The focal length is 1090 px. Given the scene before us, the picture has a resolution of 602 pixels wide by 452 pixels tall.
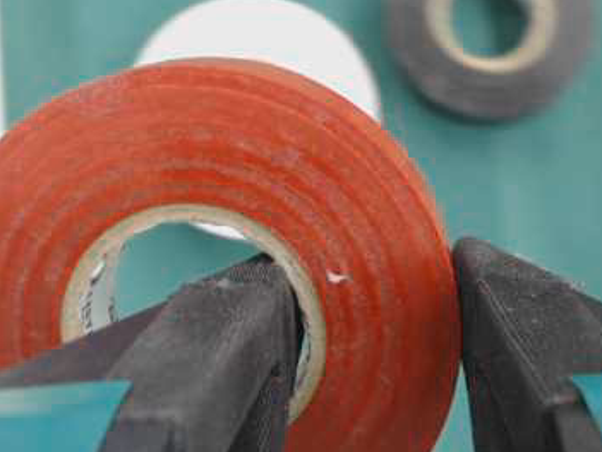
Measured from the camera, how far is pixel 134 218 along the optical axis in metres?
0.142

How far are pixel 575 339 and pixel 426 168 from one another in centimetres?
25.4

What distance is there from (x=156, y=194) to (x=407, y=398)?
0.043 m

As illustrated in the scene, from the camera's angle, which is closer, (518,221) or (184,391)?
(184,391)

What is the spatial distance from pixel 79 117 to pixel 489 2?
0.799 feet

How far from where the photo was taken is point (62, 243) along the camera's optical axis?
14.3 cm

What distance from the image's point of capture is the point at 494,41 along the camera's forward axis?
1.171 ft

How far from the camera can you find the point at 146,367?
0.099 meters

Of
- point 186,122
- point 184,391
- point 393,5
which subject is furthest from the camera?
point 393,5

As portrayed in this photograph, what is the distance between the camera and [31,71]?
36.5cm

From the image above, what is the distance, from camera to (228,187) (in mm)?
140

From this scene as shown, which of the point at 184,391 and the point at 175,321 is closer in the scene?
the point at 184,391

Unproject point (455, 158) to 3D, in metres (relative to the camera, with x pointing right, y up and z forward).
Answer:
(0.051, 0.022, 0.356)

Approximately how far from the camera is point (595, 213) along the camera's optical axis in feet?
1.155

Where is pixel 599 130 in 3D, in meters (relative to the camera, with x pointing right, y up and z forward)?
(0.098, 0.031, 0.354)

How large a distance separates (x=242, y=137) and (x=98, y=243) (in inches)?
0.92

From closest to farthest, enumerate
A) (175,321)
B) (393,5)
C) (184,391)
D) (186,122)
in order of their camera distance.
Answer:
(184,391)
(175,321)
(186,122)
(393,5)

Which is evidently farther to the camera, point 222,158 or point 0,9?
point 0,9

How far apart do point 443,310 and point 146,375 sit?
58mm

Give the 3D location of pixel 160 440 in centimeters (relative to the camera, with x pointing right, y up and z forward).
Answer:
(-1.0, -1.6, 8.2)

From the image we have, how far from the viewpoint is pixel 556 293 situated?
120mm

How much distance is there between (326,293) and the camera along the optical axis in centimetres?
14.3
